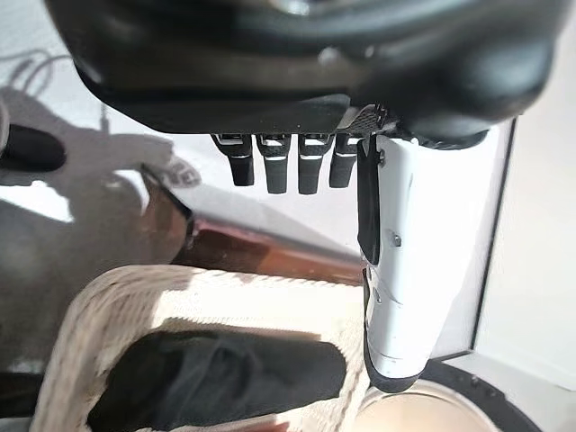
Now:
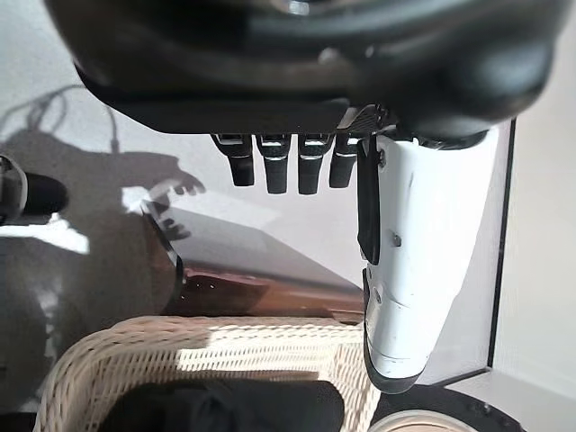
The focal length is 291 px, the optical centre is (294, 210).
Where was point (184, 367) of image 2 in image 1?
[196, 319]
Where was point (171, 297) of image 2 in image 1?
[181, 247]
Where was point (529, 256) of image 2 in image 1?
[516, 245]
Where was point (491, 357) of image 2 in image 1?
[473, 341]
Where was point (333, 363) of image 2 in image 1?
[336, 327]
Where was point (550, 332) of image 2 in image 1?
[530, 318]
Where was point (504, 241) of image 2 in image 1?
[493, 230]
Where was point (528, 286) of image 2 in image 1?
[513, 274]
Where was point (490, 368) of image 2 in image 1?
[471, 351]
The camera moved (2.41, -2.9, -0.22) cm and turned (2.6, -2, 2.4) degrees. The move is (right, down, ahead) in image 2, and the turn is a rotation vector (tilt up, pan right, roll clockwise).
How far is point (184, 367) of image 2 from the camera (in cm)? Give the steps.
Match in image 1: (196, 319)
Lens distortion: small
Corrected for the turn = (196, 319) rotated by (-2.6, 2, -2.4) degrees = (210, 337)
Disparity in y = 337 - 367 = -30 px
Pixels from centre = 337 - 210 = 127 px
Depth = (focal length * move down - pixels from centre * move ahead) / disparity = (291 * (-2.9) - 127 * (-0.22)) / (-30) = (-843.9 - (-27.94)) / (-30) = -815.96 / (-30) = 27.2 cm
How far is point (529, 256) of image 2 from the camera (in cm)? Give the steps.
Match in image 1: (516, 245)
Lens distortion: small
Corrected for the turn = (516, 245) rotated by (-2.6, 2, -2.4) degrees = (536, 250)
Disparity in x = 536 - 529 = 7 px, too small to triangulate
Depth ~ 130.6 cm
